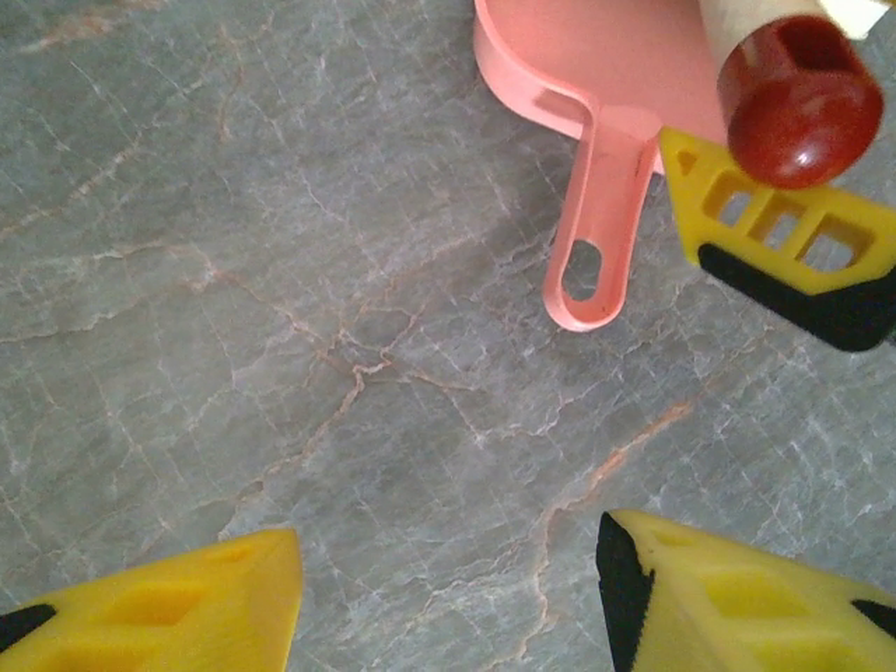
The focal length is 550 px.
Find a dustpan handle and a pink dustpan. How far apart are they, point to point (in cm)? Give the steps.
Dustpan handle: at (618, 147), depth ≈ 19.9 cm
Pink dustpan: at (602, 70), depth ≈ 22.6 cm
Gap in the image plane ≈ 4.1 cm
Depth gap = 22.6 − 19.9 = 2.7 cm
Straight-line distance = √(gap in the image plane² + depth gap²) = √(4.1² + 2.7²) = 4.9 cm
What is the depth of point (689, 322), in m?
0.230
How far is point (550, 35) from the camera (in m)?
0.224
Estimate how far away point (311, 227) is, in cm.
21.0
